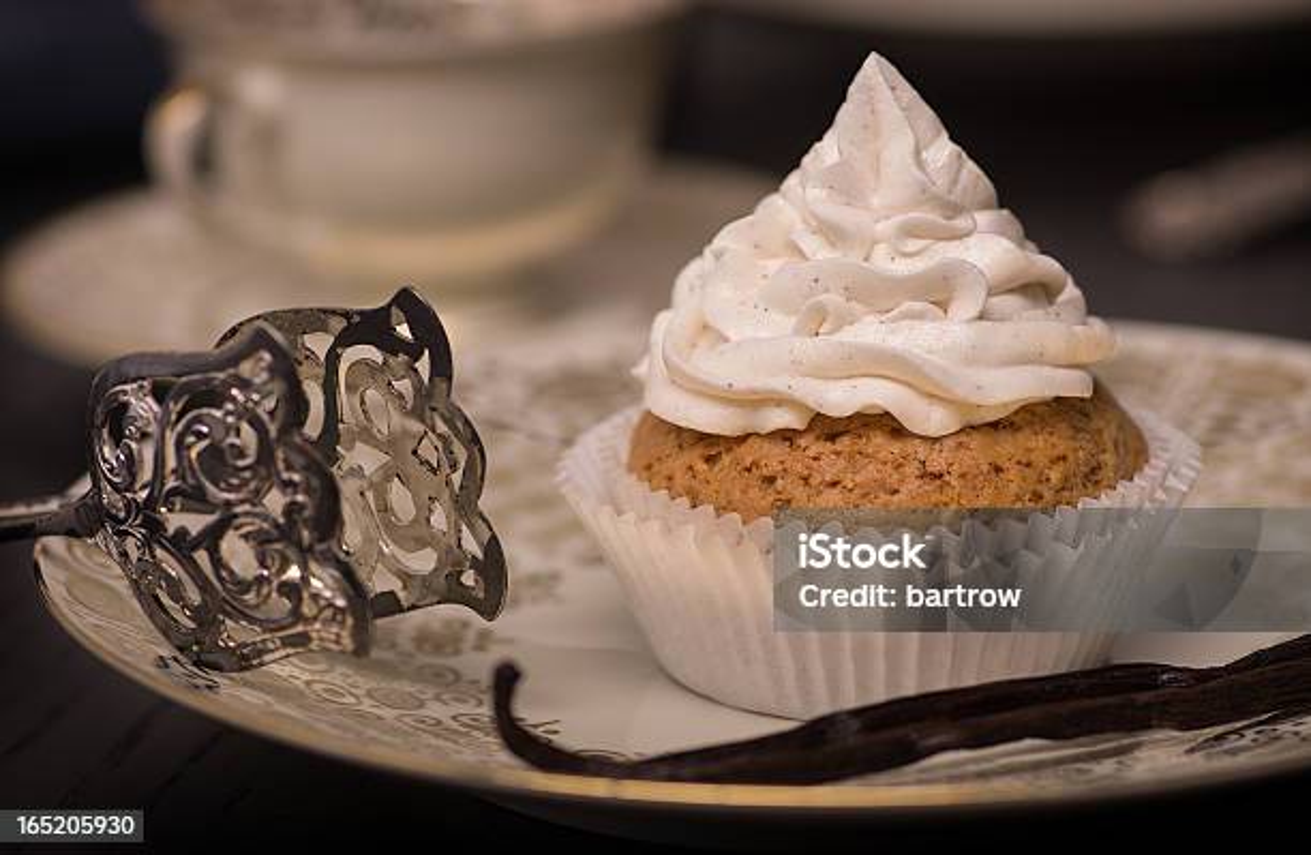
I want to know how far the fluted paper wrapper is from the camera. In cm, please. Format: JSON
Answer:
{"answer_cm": 38.4}
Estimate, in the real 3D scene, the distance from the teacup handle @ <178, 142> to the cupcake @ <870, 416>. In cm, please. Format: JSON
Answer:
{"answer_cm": 22.1}
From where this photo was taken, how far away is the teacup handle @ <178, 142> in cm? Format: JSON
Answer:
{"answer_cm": 57.7}
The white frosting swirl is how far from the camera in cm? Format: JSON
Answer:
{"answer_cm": 38.8}
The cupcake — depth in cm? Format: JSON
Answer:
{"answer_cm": 38.7}
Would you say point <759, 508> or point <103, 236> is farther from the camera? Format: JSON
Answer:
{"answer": "point <103, 236>"}
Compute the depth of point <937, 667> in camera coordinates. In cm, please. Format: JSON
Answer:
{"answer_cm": 38.4}
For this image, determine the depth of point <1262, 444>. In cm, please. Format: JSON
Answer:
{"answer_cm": 45.3}
